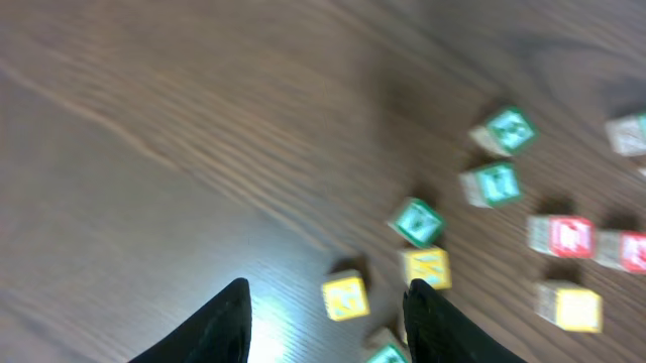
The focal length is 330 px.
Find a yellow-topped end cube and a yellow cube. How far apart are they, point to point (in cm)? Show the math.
Yellow-topped end cube: pixel (579, 316), depth ≈ 25.6 cm
Yellow cube: pixel (344, 288), depth ≈ 26.3 cm
Difference across the image ≈ 18.7 cm
Depth difference = 26.3 − 25.6 = 0.7 cm
Distance = √(difference across the image² + depth difference²) = √(18.7² + 0.7²) = 18.7 cm
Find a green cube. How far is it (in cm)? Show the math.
Pixel: (490, 183)
Edges: (465, 194), (516, 178)
Size in pixels = √((516 − 465)² + (194 − 178)²) = 53 px
Actual size ≈ 4.3 cm
Distance = focal length × actual size ÷ size in pixels = 330 × 4.3 ÷ 53 = 26.8 cm
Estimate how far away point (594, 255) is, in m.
0.286
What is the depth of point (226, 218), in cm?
30.0
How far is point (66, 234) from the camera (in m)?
0.305
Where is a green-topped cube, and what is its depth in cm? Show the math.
Pixel: (416, 222)
Edges: (405, 237), (430, 207)
Size in pixels = √((430 − 405)² + (237 − 207)²) = 39 px
Actual size ≈ 3.2 cm
Distance = focal length × actual size ÷ size in pixels = 330 × 3.2 ÷ 39 = 27.1 cm
